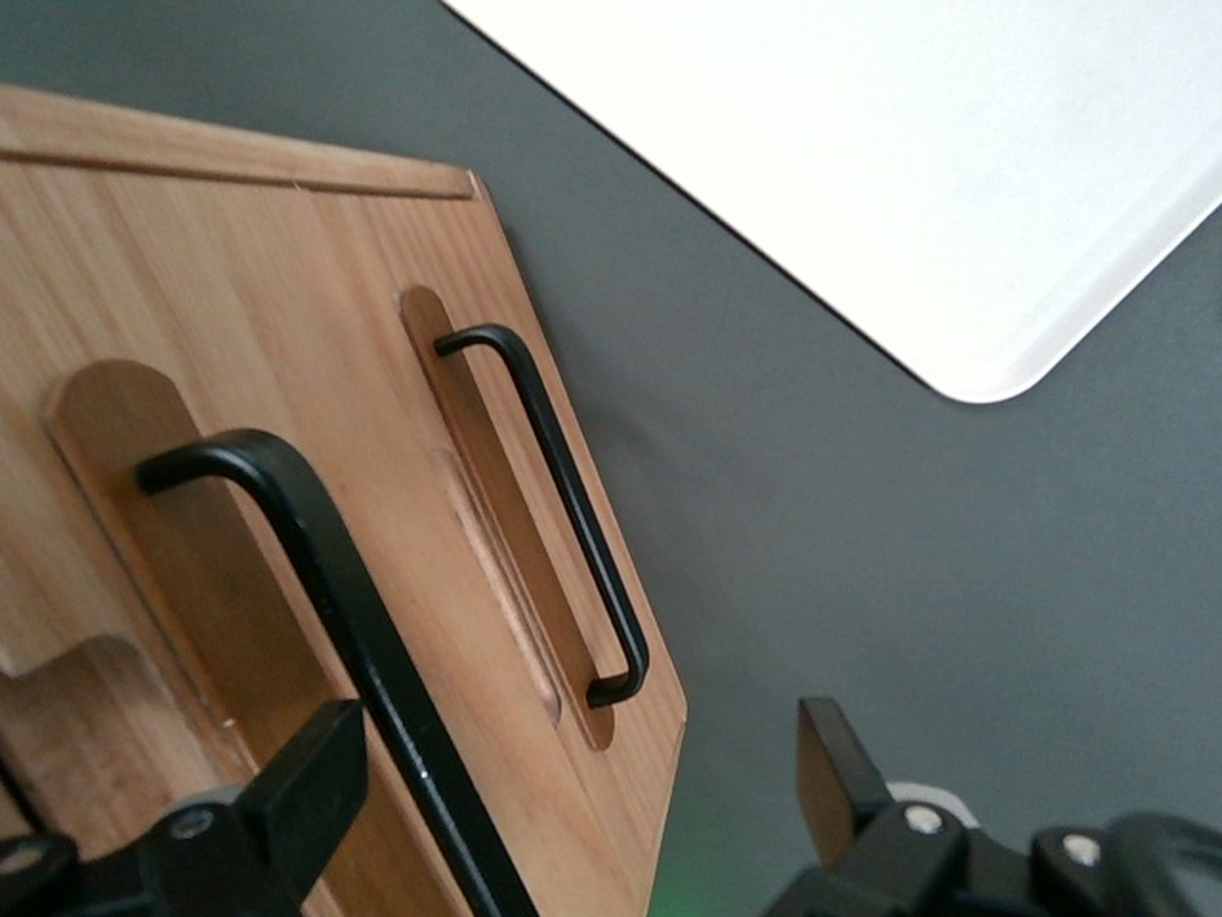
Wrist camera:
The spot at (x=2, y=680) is 32 cm above the work surface.
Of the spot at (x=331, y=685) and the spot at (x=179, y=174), the spot at (x=179, y=174) is lower.
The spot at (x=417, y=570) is 20 cm above the work surface.
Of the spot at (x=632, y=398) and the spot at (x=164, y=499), the spot at (x=164, y=499) is higher.
